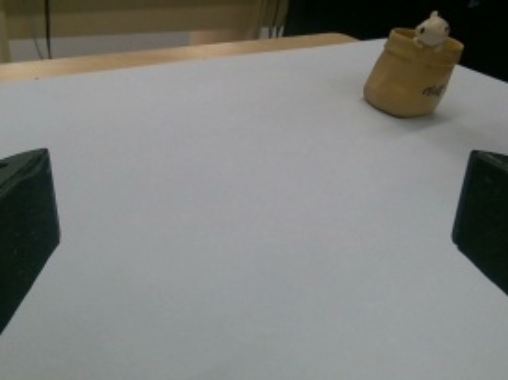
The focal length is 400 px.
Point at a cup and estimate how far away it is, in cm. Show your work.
Position in the image: (412, 78)
Endpoints: (391, 114), (439, 18)
Size in the image = sqrt((439 - 391)^2 + (114 - 18)^2) = 107 px
True size: about 10.0 cm
Distance from the camera = focal length * true size / size in the image = 400 * 10.0 / 107 = 37.4 cm
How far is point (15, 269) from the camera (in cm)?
7.6
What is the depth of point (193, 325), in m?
0.190
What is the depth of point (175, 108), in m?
0.376
